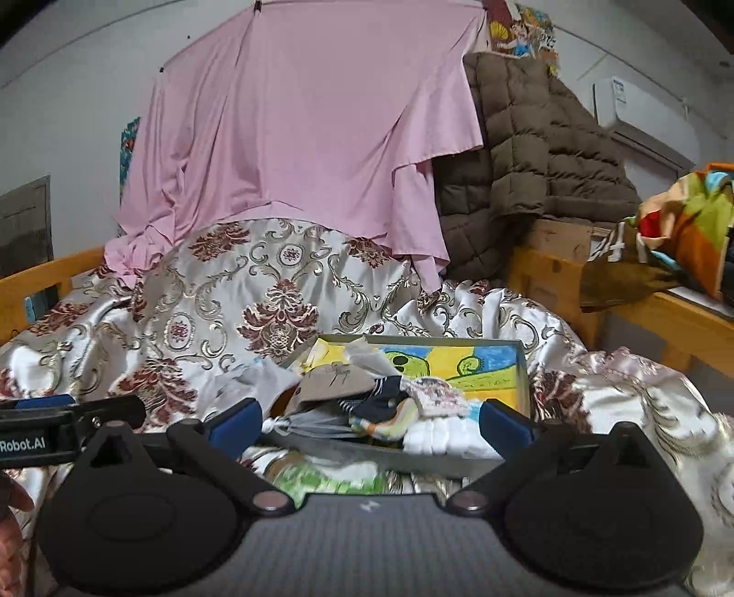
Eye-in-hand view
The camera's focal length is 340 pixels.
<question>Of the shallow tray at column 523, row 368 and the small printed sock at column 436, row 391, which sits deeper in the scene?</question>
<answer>the shallow tray</answer>
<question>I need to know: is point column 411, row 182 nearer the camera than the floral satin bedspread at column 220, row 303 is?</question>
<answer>no</answer>
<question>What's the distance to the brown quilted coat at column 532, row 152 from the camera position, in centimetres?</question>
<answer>~59.5 centimetres</answer>
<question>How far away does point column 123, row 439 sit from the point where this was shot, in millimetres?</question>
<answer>~65 millimetres</answer>
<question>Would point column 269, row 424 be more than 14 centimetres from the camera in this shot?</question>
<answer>yes</answer>
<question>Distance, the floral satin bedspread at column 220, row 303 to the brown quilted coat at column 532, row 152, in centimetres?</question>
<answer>~71.4 centimetres</answer>
